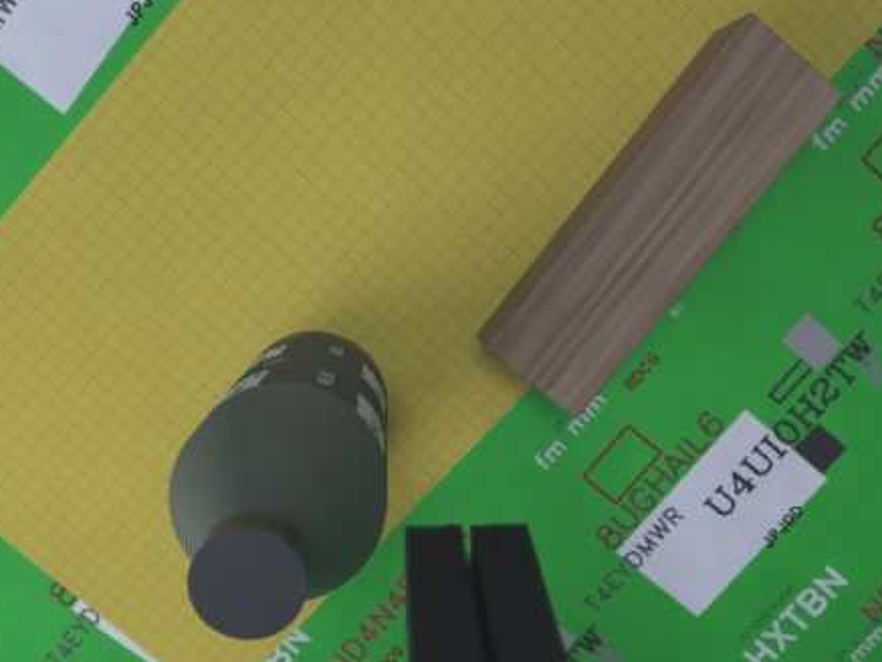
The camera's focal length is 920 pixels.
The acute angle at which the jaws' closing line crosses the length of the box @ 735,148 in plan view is 52°.
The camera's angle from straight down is 8°.
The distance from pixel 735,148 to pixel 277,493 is 24.6 cm.
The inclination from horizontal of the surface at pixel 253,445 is 63°.
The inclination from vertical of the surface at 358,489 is 27°.
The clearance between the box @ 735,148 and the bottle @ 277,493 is 4.8 cm.
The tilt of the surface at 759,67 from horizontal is 0°.
